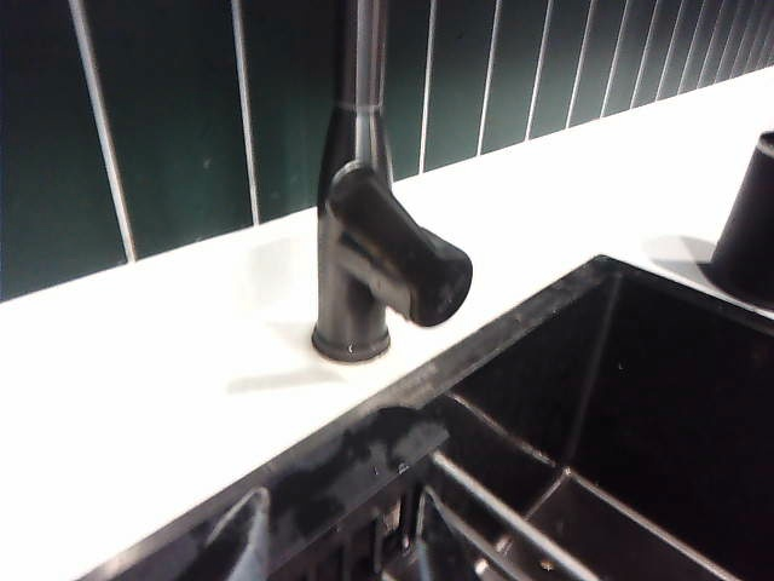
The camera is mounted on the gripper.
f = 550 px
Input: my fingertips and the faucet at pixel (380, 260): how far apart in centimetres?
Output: about 17.1 centimetres
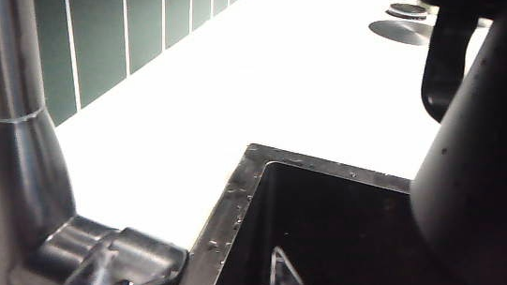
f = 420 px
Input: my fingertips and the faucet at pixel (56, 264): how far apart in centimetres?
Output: about 10.7 centimetres
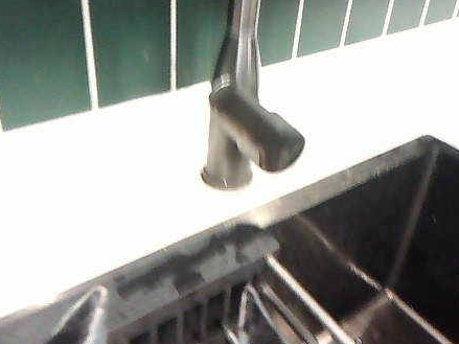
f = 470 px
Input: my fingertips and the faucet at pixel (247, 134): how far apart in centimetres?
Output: about 23.1 centimetres
